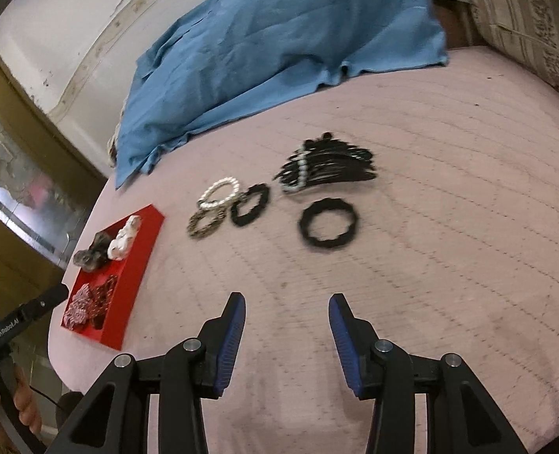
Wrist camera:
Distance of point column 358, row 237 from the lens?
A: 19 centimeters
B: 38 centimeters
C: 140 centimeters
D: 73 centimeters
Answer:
A
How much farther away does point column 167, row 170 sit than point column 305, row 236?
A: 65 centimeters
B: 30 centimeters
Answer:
B
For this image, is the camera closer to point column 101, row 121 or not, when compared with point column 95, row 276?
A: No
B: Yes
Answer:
A
